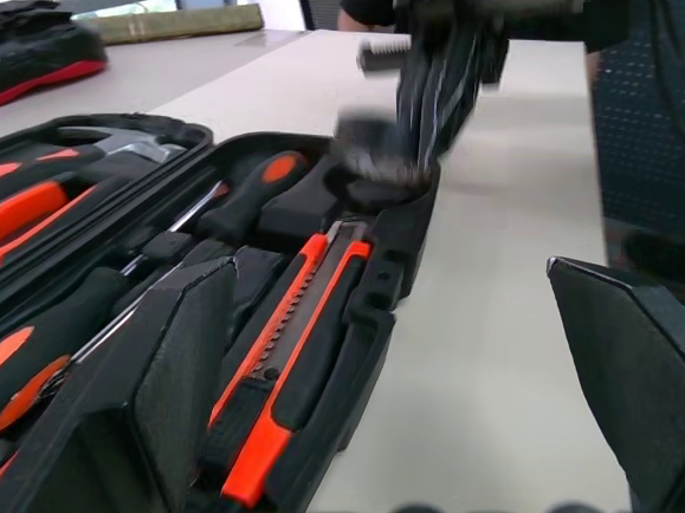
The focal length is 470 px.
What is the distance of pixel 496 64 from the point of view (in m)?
0.219

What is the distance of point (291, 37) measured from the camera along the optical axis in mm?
646

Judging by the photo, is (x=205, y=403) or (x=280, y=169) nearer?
(x=205, y=403)

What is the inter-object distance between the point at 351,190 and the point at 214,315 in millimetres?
169

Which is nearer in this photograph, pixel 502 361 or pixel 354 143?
pixel 502 361

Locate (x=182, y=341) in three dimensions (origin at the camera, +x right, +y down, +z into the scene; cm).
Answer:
(-2.5, 1.3, 7.5)

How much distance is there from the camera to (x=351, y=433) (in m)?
0.148

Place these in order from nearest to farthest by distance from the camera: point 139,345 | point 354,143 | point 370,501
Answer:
point 139,345
point 370,501
point 354,143

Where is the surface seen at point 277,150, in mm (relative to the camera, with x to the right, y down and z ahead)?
(-40, -66, 290)

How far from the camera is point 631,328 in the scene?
0.074 metres

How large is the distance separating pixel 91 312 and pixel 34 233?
61mm

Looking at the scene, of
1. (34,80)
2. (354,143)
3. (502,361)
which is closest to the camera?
(502,361)

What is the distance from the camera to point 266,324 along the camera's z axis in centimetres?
17.3

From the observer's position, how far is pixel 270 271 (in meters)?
0.196

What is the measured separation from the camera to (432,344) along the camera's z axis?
0.180 meters

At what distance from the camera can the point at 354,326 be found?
0.165 m

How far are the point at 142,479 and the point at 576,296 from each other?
8.3cm

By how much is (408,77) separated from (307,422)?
15.5 centimetres

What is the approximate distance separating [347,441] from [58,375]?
0.099m

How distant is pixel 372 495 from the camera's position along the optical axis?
0.134 meters

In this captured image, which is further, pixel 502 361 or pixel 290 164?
pixel 290 164

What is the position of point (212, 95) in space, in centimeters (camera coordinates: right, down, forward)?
(-12.3, -15.3, 44.2)

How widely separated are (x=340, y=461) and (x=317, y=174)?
160 mm
